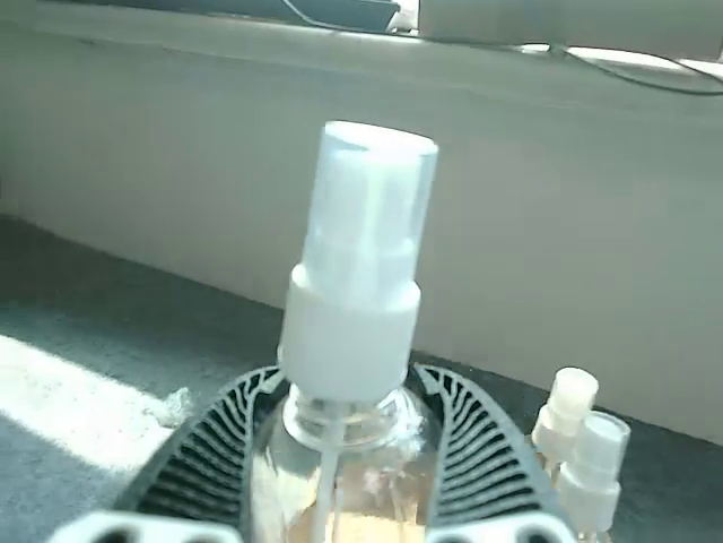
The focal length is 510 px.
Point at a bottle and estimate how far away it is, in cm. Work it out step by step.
Position in the image: (589, 487)
Endpoints: (559, 470), (618, 482)
Size in pixels = √((618 - 559)² + (482 - 470)²) = 60 px
True size ≈ 2.3 cm
Distance = focal length · true size / size in pixels = 510 · 2.3 / 60 = 19.6 cm
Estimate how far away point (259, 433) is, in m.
0.095
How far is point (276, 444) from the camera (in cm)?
9.3
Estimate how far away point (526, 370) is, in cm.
43.0
